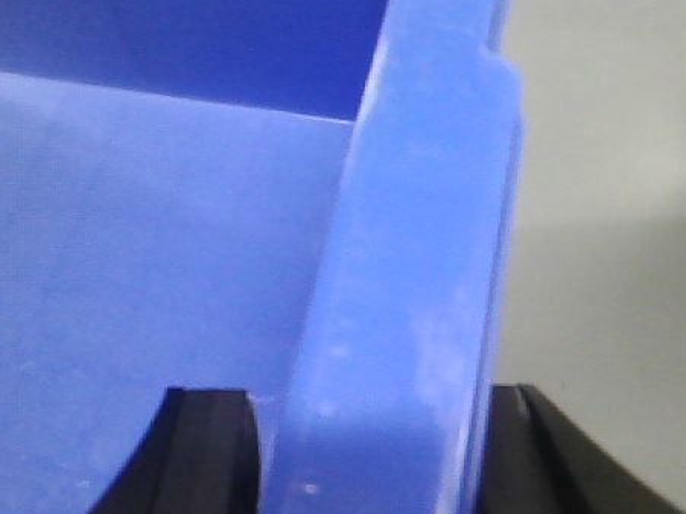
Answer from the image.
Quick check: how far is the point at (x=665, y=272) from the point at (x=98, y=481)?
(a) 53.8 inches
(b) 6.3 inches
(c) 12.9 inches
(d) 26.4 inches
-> (a) 53.8 inches
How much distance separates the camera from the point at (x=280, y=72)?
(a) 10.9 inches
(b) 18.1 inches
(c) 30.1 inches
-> (a) 10.9 inches
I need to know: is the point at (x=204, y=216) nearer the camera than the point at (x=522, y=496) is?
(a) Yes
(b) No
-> (b) No
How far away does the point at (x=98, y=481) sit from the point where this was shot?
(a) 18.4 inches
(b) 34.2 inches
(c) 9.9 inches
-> (c) 9.9 inches
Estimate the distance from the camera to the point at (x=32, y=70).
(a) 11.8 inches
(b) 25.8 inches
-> (a) 11.8 inches
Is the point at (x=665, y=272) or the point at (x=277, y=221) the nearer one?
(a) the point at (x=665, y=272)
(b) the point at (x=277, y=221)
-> (b) the point at (x=277, y=221)
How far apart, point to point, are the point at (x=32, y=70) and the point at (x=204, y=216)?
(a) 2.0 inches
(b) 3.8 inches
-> (b) 3.8 inches
